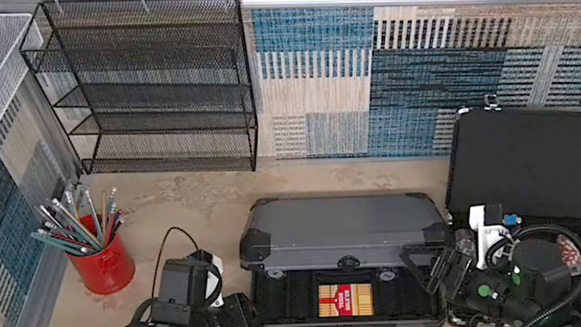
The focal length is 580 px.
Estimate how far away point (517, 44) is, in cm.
107.2
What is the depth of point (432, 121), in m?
1.205
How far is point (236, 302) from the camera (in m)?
0.838
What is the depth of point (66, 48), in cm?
100.7
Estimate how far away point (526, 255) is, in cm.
69.0
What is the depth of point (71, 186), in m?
1.263
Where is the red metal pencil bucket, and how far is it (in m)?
(109, 269), 0.979 m
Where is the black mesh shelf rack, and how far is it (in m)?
(138, 85), 1.121 m
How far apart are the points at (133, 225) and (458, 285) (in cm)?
68.0
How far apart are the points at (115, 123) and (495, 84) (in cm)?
76.0
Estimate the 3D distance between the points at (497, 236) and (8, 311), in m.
0.842
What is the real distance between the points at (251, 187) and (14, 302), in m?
0.479
